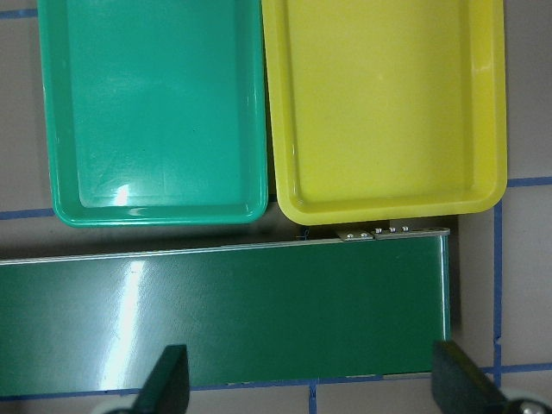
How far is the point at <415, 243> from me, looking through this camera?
Roughly 42.6 centimetres.
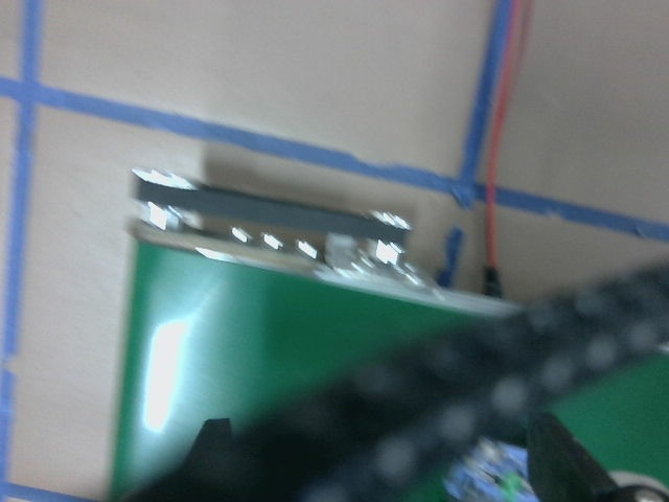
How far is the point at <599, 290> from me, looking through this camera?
Roughly 18.7 centimetres.
